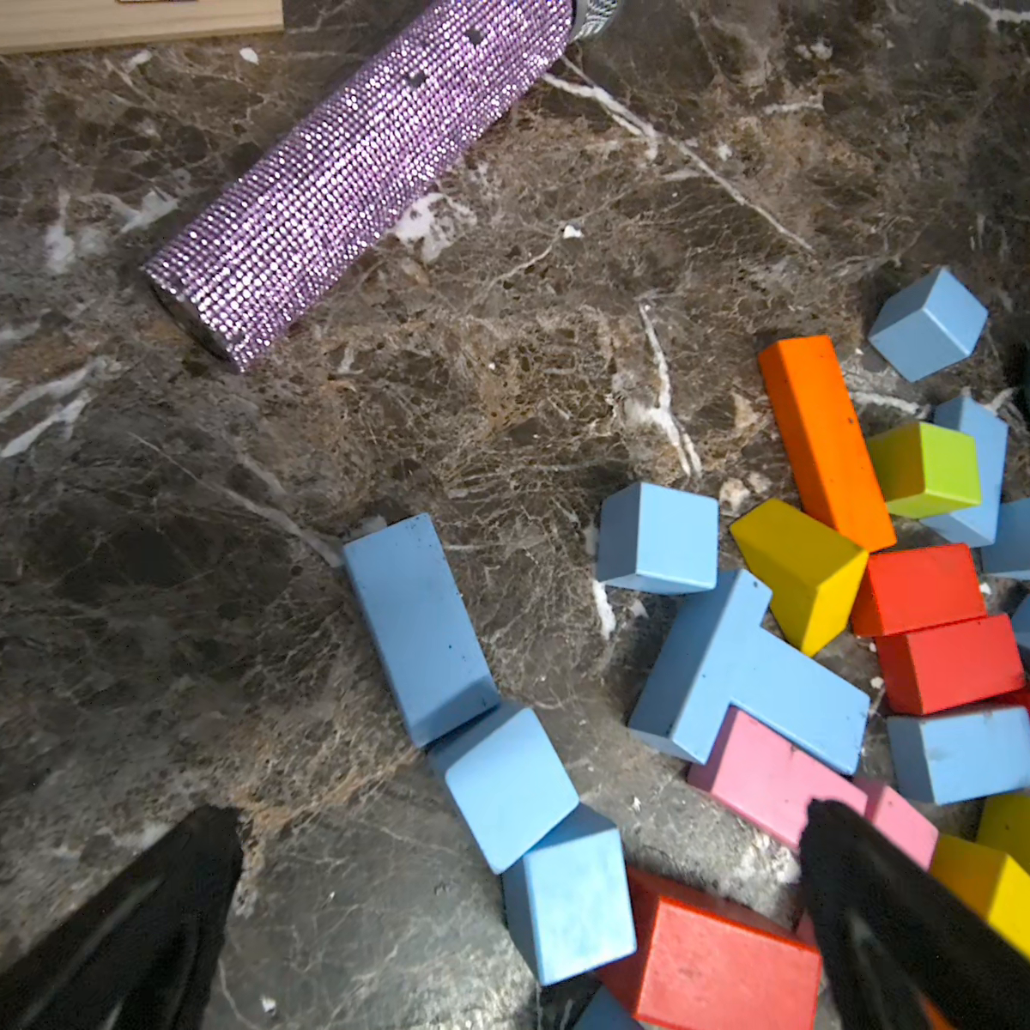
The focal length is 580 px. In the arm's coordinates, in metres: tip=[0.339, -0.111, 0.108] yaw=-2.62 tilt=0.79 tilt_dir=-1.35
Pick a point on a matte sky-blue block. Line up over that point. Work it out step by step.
Matte sky-blue block: at (441, 681)
Where the gripper would land: (438, 768)
Offset right in the image ~ 0.002 m
Offset up in the image ~ 0.022 m
Image right, in the arm's axes = (cos(yaw), sin(yaw)) = (cos(-2.62), sin(-2.62)) = (-0.867, -0.498)
Image up, in the arm's axes = (-sin(yaw), cos(yaw)) = (0.498, -0.867)
Move = offset right * image right + offset up * image up = 0.002 * (-0.867, -0.498) + 0.022 * (0.498, -0.867) = (0.009, -0.020) m
New position = tip + move = (0.339, -0.111) + (0.009, -0.020) = (0.348, -0.131) m
Distance to move = sqrt(0.009**2 + (-0.020)**2) = 0.022 m
Lined up before the move (within 0.02 m)? 0.022 >= 0.02, so no
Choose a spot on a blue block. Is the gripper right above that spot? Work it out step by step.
Blue block: at (566, 906)
Where the gripper would land: (438, 768)
Offset right in the image ~ 0.035 m
Offset up in the image ~ -0.033 m
Image right, in the arm's axes = (cos(yaw), sin(yaw)) = (cos(-2.62), sin(-2.62)) = (-0.867, -0.498)
Image up, in the arm's axes = (-sin(yaw), cos(yaw)) = (0.498, -0.867)
Move = offset right * image right + offset up * image up = 0.035 * (-0.867, -0.498) + (-0.033) * (0.498, -0.867) = (-0.047, 0.011) m
New position = tip + move = (0.339, -0.111) + (-0.047, 0.011) = (0.292, -0.100) m
Distance to move = sqrt((-0.047)**2 + 0.011**2) = 0.048 m
Lined up (within 0.02 m)? 0.048 >= 0.02, so no
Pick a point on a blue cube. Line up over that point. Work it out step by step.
Blue cube: at (928, 327)
Where the gripper would land: (438, 768)
Offset right in the image ~ 0.213 m
Offset up in the image ~ 0.162 m
Image right, in the arm's axes = (cos(yaw), sin(yaw)) = (cos(-2.62), sin(-2.62)) = (-0.867, -0.498)
Image up, in the arm's axes = (-sin(yaw), cos(yaw)) = (0.498, -0.867)
Move = offset right * image right + offset up * image up = 0.213 * (-0.867, -0.498) + 0.162 * (0.498, -0.867) = (-0.104, -0.247) m
New position = tip + move = (0.339, -0.111) + (-0.104, -0.247) = (0.235, -0.358) m
Distance to move = sqrt((-0.104)**2 + (-0.247)**2) = 0.268 m
Lined up before the move (within 0.02 m)? 0.268 >= 0.02, so no
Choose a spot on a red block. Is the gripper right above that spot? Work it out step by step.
Red block: at (956, 663)
Where the gripper would land: (438, 768)
Offset right in the image ~ 0.210 m
Offset up in the image ~ 0.028 m
Image right, in the arm's axes = (cos(yaw), sin(yaw)) = (cos(-2.62), sin(-2.62)) = (-0.867, -0.498)
Image up, in the arm's axes = (-sin(yaw), cos(yaw)) = (0.498, -0.867)
Move = offset right * image right + offset up * image up = 0.210 * (-0.867, -0.498) + 0.028 * (0.498, -0.867) = (-0.168, -0.129) m
New position = tip + move = (0.339, -0.111) + (-0.168, -0.129) = (0.171, -0.240) m
Distance to move = sqrt((-0.168)**2 + (-0.129)**2) = 0.212 m
Lined up (within 0.02 m)? 0.212 >= 0.02, so no
